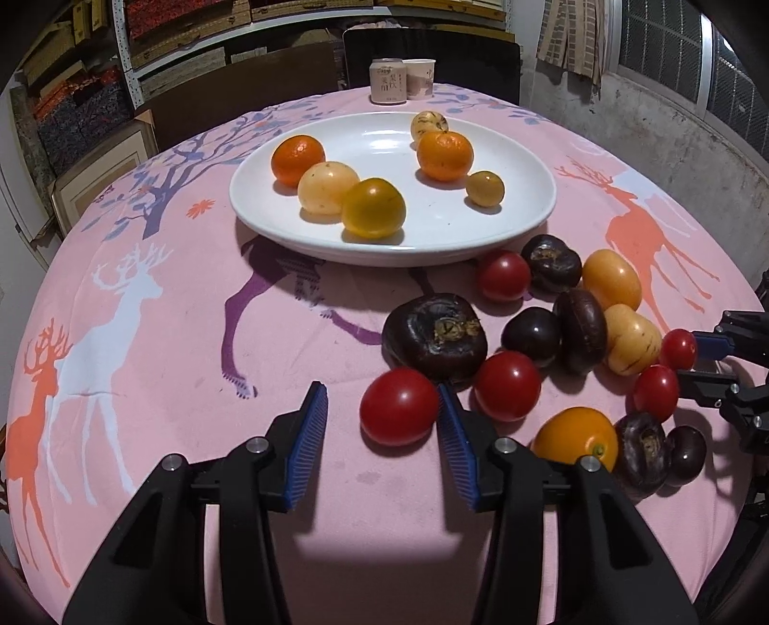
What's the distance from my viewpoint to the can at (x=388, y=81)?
393 millimeters
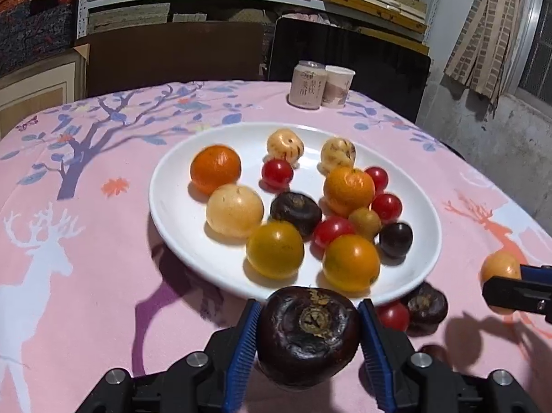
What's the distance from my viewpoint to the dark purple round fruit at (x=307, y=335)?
102 millimeters
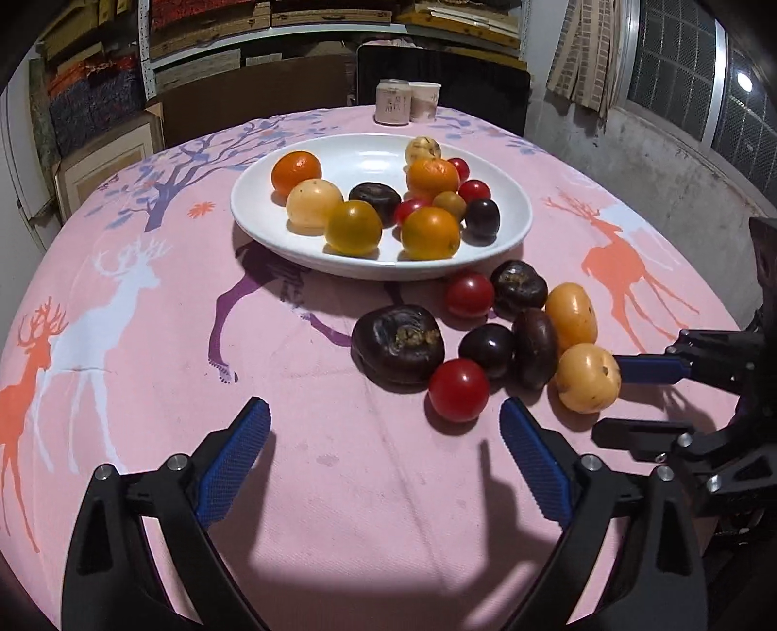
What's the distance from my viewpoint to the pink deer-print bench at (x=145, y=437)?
111 millimeters
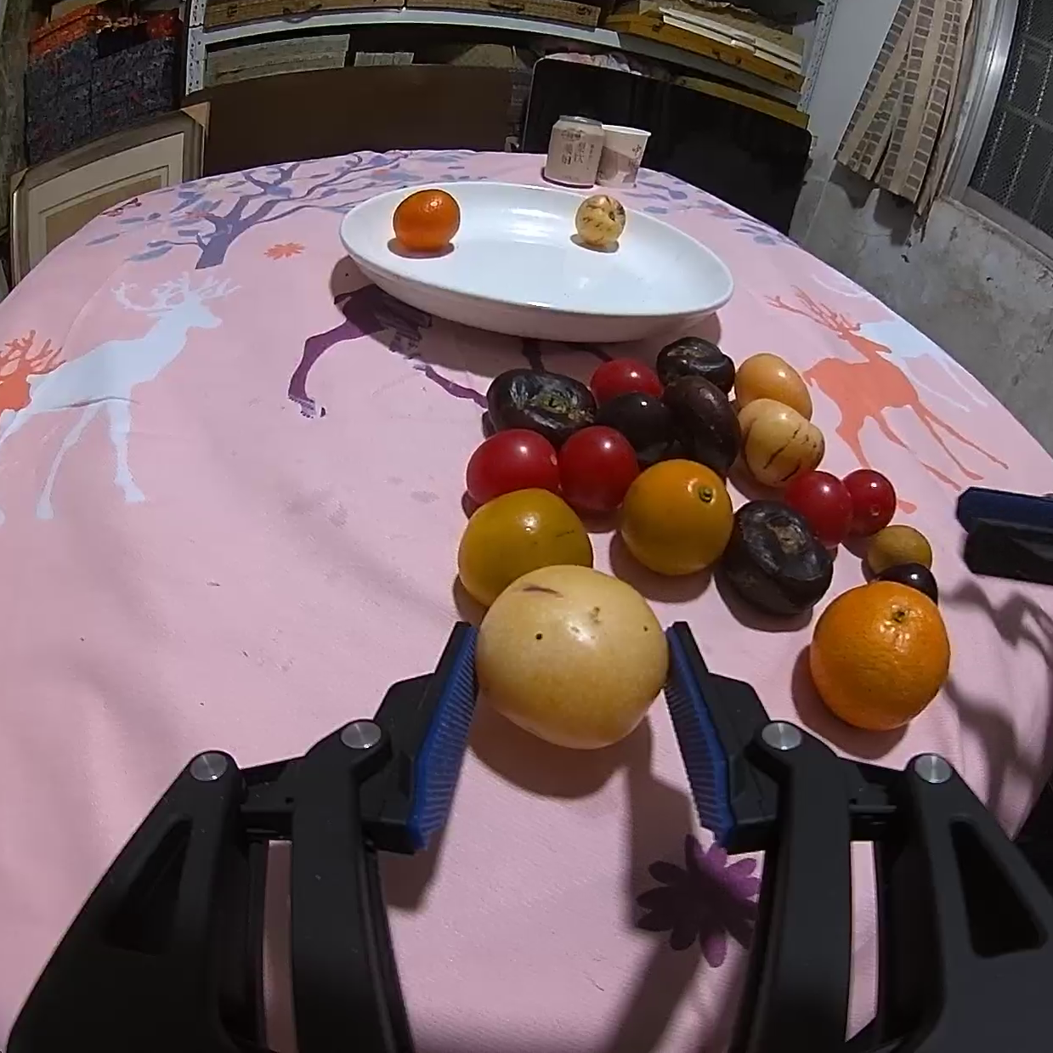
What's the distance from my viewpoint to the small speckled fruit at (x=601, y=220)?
355 millimeters
